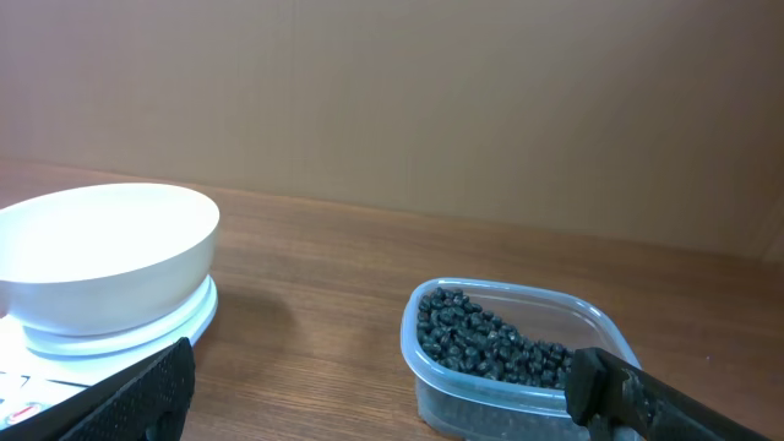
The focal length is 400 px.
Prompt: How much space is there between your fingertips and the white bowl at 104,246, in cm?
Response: About 38 cm straight-line.

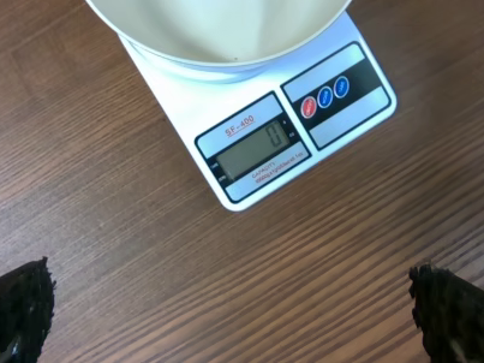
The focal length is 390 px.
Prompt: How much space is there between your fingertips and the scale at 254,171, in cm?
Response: About 19 cm straight-line.

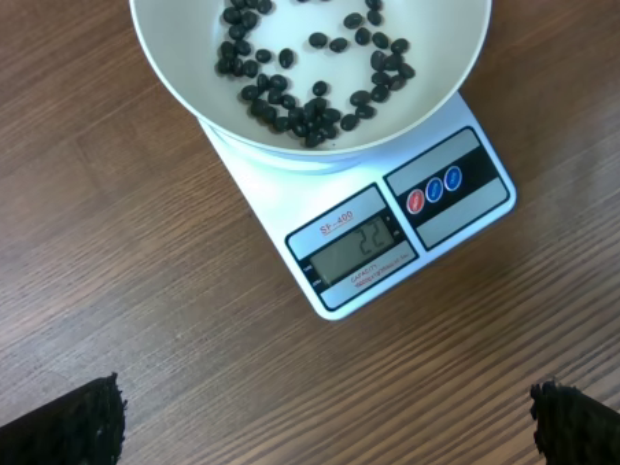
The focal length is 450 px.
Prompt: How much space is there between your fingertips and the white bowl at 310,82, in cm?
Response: About 22 cm straight-line.

